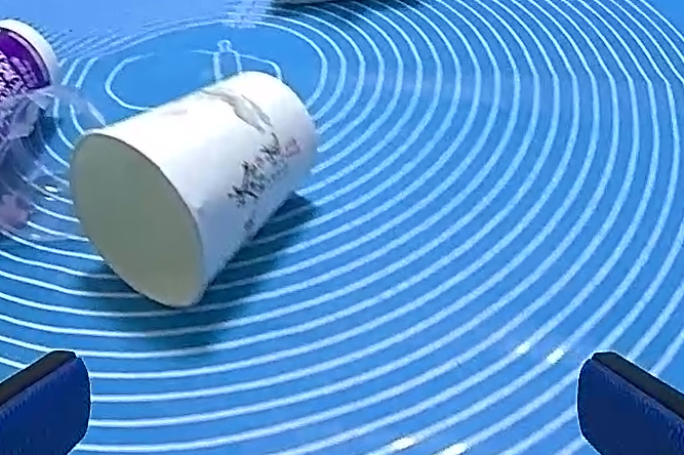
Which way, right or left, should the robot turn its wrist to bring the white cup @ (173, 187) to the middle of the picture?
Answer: left
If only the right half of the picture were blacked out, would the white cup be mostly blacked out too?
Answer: no
